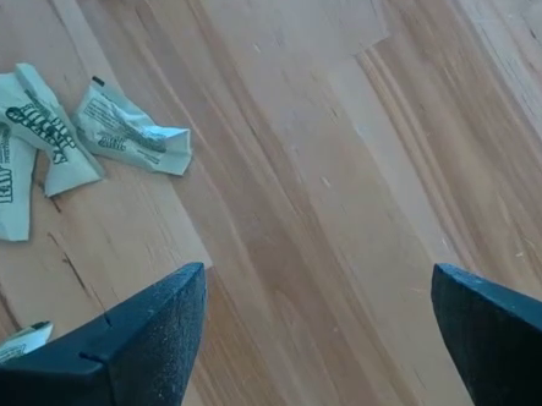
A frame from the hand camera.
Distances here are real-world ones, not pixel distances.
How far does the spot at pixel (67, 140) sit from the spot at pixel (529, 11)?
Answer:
approx 22.8 centimetres
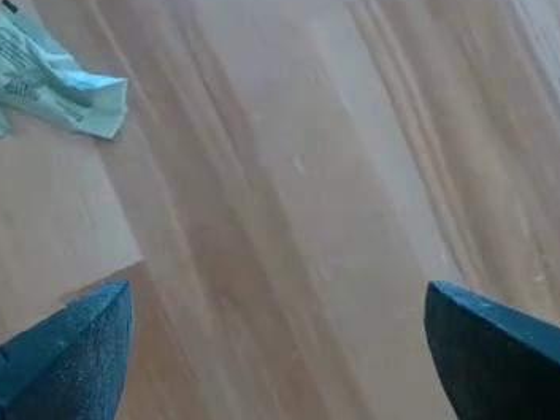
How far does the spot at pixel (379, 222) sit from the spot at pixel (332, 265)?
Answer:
approx 2.3 centimetres
